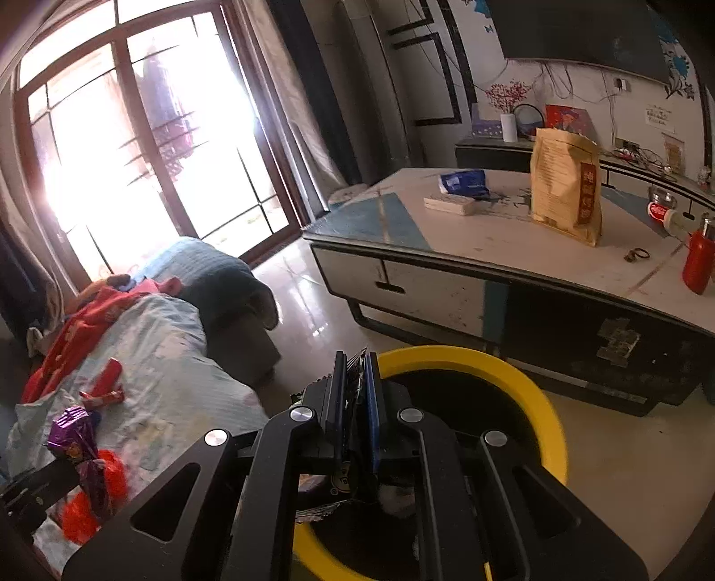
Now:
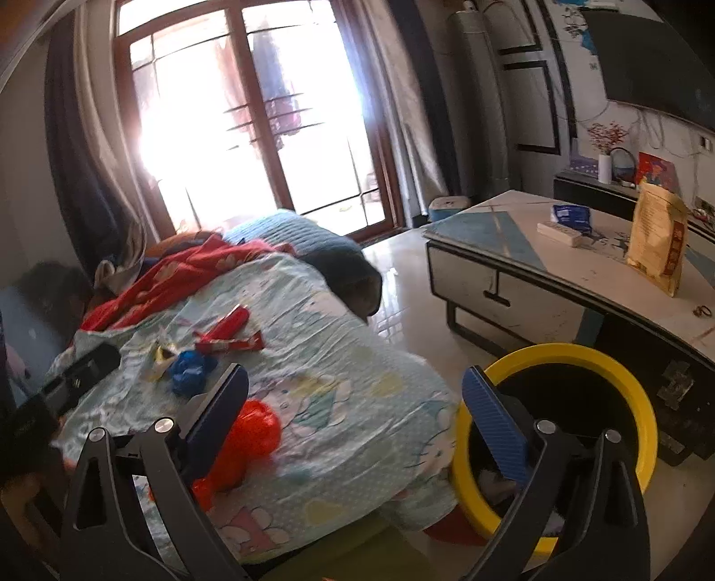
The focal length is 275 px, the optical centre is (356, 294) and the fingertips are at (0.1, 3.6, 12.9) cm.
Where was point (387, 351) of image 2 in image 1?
[206, 390]
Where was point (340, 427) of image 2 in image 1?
[161, 470]
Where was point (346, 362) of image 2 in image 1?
[172, 406]
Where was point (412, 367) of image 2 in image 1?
[222, 405]
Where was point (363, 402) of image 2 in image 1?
[178, 445]
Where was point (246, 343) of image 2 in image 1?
[113, 396]
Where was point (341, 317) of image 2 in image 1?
[176, 360]
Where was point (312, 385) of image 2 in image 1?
[152, 431]
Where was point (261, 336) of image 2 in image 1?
[123, 388]
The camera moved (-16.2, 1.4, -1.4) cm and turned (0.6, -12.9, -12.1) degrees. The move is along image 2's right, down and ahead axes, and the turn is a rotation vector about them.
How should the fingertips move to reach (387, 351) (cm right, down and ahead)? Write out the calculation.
In image 1: (206, 390)
Lens distortion: too large to triangulate
Depth ≈ 30.6 cm
Right of the camera ≈ 3.6 cm
Down from the camera ≈ 6.6 cm
Offset = (right, down, depth) - fingertips = (3.6, 6.6, 30.6) - (0.1, 3.6, 12.9) = (3.5, 3.0, 17.7) cm
Is that point where the fingertips would close? no
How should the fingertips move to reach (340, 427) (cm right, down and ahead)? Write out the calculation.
In image 1: (161, 470)
Lens distortion: too large to triangulate
Depth ≈ 23.0 cm
Right of the camera ≈ -1.4 cm
Down from the camera ≈ 12.2 cm
Offset = (right, down, depth) - fingertips = (-1.4, 12.2, 23.0) - (0.1, 3.6, 12.9) = (-1.5, 8.6, 10.1) cm
Is that point where the fingertips would close? no
